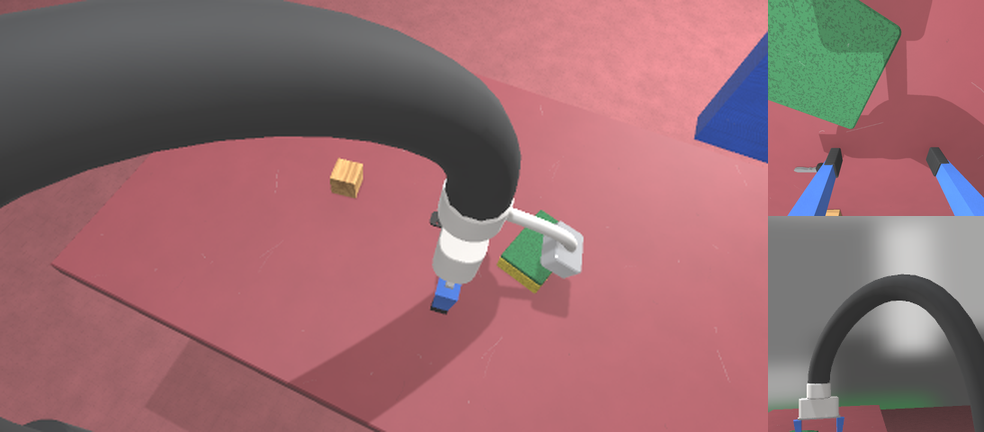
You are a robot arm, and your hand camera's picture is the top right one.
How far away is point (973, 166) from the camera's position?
0.453 feet

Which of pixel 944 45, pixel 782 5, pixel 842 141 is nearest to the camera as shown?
pixel 782 5

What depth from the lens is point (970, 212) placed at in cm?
7.0

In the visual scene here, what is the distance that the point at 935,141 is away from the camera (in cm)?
11.6

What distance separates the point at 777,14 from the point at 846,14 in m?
0.03

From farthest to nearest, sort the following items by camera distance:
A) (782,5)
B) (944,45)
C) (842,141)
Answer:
(842,141) → (944,45) → (782,5)

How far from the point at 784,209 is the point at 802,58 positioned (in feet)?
0.88

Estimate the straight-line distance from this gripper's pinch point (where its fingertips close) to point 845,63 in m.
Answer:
0.10

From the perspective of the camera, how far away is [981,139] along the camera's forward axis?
116 millimetres

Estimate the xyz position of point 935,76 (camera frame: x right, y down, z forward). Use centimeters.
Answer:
(4.5, -2.4, 8.3)

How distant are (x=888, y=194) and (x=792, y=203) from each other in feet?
0.51

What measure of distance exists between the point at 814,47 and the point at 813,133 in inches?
3.45

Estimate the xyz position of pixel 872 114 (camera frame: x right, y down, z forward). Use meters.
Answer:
(-0.003, 0.006, 0.099)

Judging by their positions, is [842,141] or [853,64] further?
[842,141]

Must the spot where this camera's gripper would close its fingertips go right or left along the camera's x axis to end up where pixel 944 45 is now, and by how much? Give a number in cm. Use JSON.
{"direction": "right", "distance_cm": 3.5}

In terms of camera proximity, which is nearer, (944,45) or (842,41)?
(842,41)

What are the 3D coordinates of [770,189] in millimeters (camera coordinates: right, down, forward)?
(-150, 116, 157)

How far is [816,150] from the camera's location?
4.72 inches

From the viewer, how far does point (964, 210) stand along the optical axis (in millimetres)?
75

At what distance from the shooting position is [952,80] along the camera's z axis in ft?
0.28

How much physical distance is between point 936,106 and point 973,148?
0.249ft

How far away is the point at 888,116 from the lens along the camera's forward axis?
10.0 cm

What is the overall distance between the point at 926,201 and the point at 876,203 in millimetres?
82

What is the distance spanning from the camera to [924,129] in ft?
0.35

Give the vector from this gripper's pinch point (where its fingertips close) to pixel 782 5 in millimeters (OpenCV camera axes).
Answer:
(-44, -87, -80)
